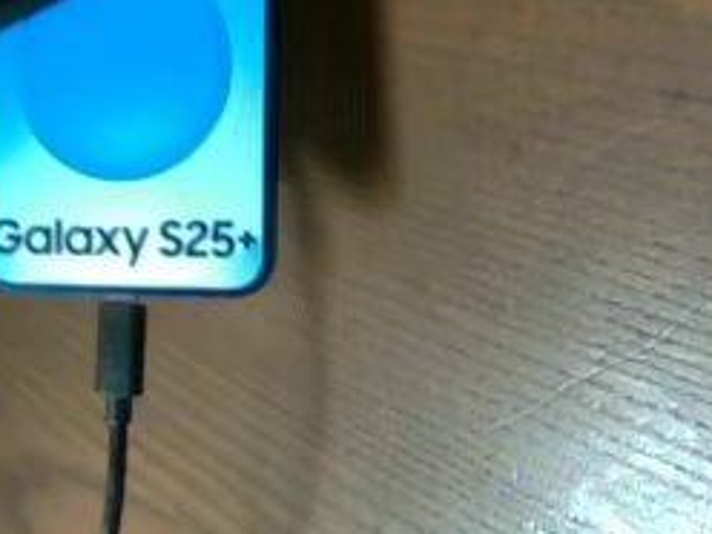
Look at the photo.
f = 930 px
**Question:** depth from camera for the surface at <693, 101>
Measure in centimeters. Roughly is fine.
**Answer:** 20

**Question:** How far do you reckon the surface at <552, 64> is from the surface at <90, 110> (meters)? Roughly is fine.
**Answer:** 0.11

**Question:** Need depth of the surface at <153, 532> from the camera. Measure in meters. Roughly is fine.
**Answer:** 0.32

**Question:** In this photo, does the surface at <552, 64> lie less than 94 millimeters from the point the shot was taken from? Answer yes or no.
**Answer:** no

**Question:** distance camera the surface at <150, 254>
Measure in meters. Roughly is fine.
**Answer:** 0.22

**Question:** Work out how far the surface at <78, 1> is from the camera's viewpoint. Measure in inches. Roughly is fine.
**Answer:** 9

